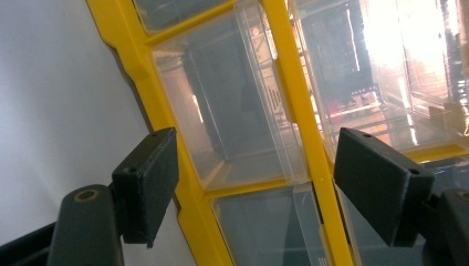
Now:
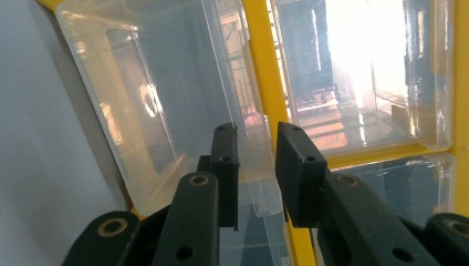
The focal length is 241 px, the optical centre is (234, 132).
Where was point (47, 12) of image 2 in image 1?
[111, 50]
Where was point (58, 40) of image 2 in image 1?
[119, 71]
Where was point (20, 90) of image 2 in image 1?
[96, 114]
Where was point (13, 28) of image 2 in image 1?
[91, 66]
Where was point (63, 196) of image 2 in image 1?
hidden
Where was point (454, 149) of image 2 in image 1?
out of view
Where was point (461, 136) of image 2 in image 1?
out of view
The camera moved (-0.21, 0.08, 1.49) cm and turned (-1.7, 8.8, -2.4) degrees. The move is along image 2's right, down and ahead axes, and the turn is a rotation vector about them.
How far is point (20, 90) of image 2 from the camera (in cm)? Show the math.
Match in image 1: (96, 114)
Lens distortion: small
Without the rotation = (96, 114) rotated by (1.7, -8.8, 2.4) degrees = (42, 97)
Disparity in x = 42 - 20 = 22 px
Pixels from centre = 42 - 234 = -192 px
Depth = (focal length * move right - pixels from centre * move ahead) / disparity = (241 * (-0.21) - (-192) * 1.49) / 22 = (-50.61 - (-286.08)) / 22 = 235.47 / 22 = 10.7 cm
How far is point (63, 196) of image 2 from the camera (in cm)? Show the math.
Match in image 1: hidden, so can't triangulate
Depth ≈ 12.4 cm
